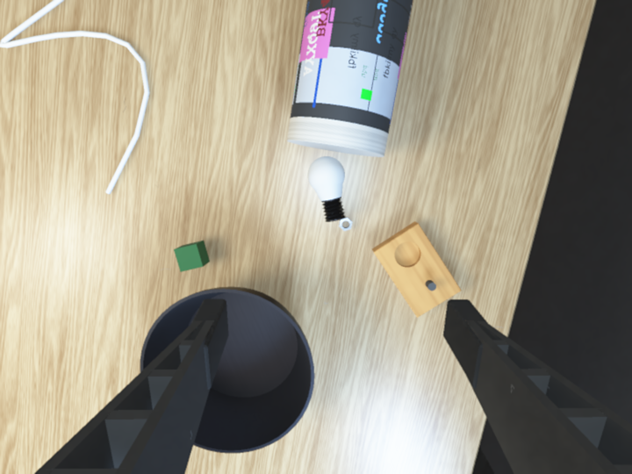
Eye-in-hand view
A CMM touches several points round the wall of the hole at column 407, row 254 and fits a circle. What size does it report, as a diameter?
2.1 cm

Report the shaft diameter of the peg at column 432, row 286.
0.7 cm

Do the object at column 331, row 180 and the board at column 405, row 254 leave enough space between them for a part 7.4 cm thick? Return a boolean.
False

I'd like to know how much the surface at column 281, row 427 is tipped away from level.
79°

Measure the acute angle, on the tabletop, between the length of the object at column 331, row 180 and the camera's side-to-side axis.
78°

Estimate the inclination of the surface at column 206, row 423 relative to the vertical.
15°

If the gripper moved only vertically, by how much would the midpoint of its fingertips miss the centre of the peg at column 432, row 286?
8.7 cm

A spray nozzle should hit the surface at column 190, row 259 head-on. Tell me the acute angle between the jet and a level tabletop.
90°

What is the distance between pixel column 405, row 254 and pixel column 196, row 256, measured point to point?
16.7 cm

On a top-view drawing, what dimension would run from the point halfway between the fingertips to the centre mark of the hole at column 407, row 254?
6.1 cm

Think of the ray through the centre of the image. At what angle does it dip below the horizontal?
81°

